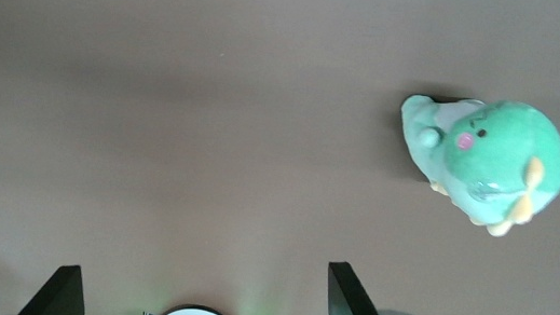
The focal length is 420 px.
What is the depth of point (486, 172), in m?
0.39
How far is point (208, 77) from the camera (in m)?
0.55
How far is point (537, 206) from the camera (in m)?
0.39
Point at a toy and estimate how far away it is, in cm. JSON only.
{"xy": [495, 155], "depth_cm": 38.2}
